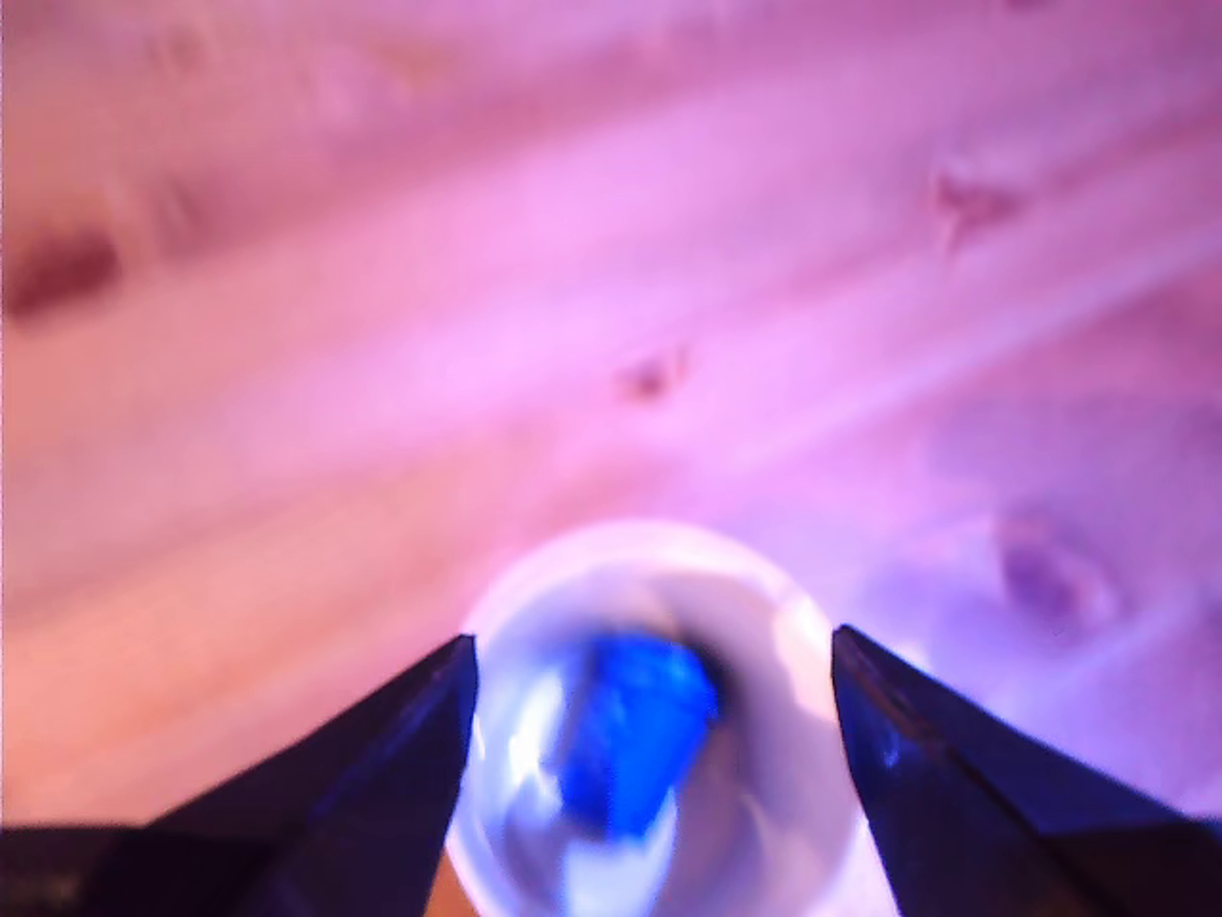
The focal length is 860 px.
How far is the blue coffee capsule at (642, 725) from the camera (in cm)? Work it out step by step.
Real size ≈ 4.7 cm
Edges: (613, 840), (664, 640)
Apparent size = √((664 - 613)² + (840 - 640)²) = 206 px
Distance = focal length · real size / apparent size = 860 · 4.7 / 206 = 19.6 cm
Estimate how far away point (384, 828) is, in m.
0.093
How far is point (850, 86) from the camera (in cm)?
34.5
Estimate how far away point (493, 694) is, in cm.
19.7
